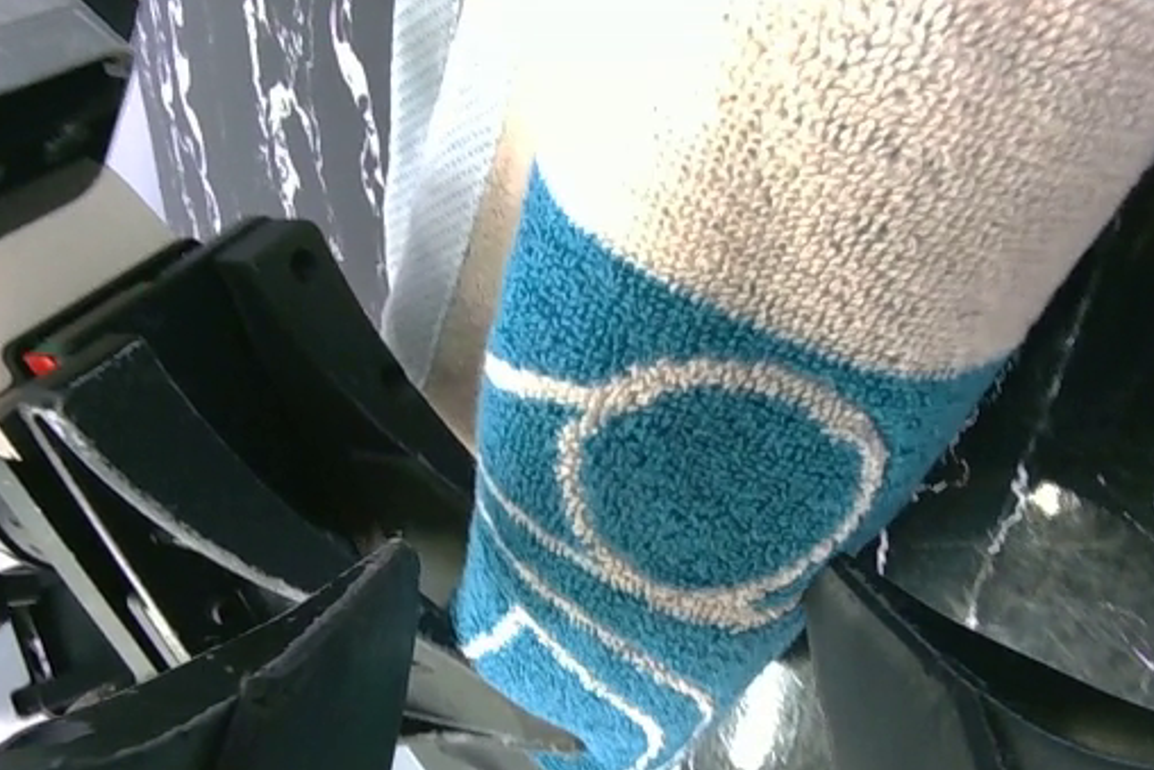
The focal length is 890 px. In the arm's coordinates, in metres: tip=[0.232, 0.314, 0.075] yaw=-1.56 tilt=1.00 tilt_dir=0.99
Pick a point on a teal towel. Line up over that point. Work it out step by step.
Teal towel: at (680, 489)
Where the gripper would land: (609, 568)
Offset right in the image ≈ 0.021 m
Offset up in the image ≈ 0.023 m
Image right, in the arm's axes = (cos(yaw), sin(yaw)) = (cos(-1.56), sin(-1.56)) = (0.011, -1.000)
Image up, in the arm's axes = (-sin(yaw), cos(yaw)) = (1.000, 0.011)
Move = offset right * image right + offset up * image up = 0.021 * (0.011, -1.000) + 0.023 * (1.000, 0.011) = (0.023, -0.021) m
Goal = tip + move = (0.232, 0.314) + (0.023, -0.021) = (0.255, 0.293) m
Distance to move = sqrt(0.023^2 + (-0.021)^2) = 0.031 m
Lined up to begin with (within 0.02 m)? 0.031 >= 0.02, so no
